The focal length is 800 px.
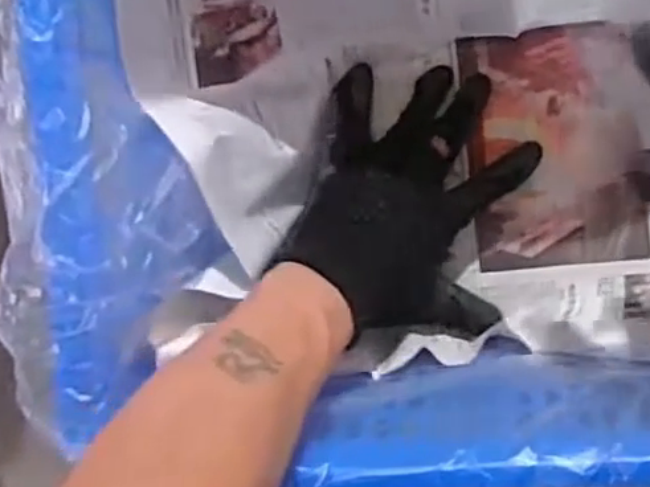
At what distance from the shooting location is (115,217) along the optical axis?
1.410 feet

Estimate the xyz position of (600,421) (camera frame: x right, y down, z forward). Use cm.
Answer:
(14.2, 9.2, 40.2)

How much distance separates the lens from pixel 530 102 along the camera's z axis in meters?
0.53

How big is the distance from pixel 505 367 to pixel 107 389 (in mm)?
226

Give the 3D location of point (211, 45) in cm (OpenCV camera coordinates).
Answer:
(-6.2, -11.2, 45.8)

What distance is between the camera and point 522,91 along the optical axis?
1.737ft

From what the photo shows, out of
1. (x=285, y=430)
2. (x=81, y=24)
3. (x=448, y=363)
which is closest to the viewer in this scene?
(x=285, y=430)

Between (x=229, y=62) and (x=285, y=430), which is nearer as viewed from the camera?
(x=285, y=430)

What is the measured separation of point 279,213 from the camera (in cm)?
51.6

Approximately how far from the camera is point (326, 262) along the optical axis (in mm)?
526

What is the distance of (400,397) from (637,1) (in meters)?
0.28

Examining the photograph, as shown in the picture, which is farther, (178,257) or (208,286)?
(208,286)

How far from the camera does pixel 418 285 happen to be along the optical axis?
0.54 m

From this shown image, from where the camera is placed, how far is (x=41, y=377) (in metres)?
0.41

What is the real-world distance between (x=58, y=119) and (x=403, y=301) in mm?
244

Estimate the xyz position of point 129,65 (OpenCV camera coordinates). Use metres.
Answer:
(-0.102, -0.095, 0.442)

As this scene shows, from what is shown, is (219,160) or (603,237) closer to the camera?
(219,160)

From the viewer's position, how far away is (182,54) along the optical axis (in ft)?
1.50

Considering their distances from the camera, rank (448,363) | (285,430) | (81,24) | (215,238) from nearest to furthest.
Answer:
(285,430), (81,24), (215,238), (448,363)

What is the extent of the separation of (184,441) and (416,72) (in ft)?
1.03

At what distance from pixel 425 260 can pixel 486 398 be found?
11.7cm

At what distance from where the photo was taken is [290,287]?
44.0 centimetres

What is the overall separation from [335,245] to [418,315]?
0.07 metres
